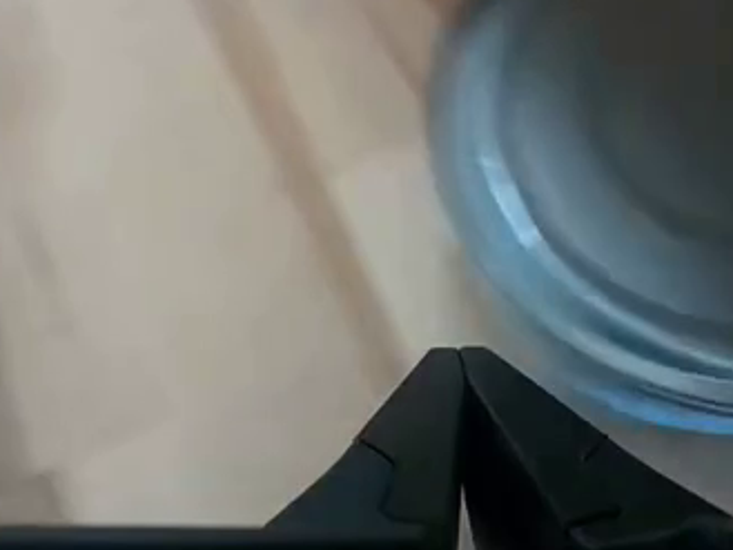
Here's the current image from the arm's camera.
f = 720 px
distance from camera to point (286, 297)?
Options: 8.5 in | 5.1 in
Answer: 5.1 in
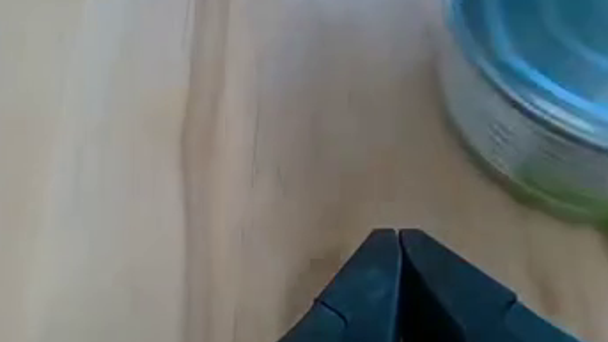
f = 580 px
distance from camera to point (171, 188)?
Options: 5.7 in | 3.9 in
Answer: 5.7 in
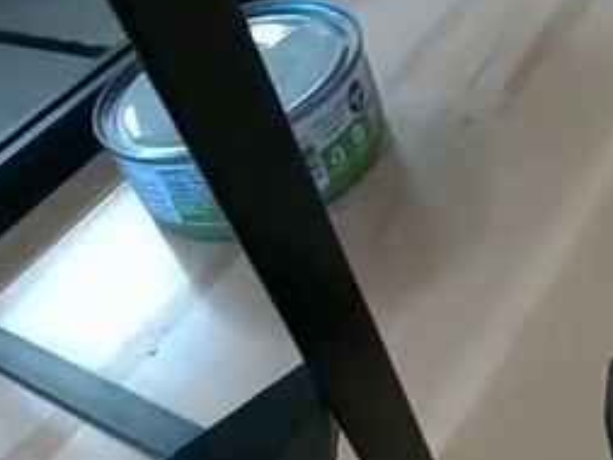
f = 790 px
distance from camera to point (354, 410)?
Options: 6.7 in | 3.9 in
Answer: 3.9 in
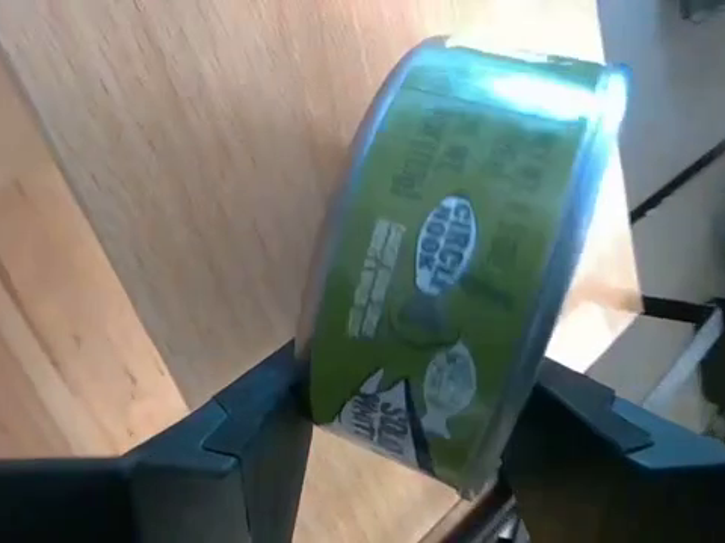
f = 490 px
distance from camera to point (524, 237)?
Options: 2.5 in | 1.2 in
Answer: 2.5 in
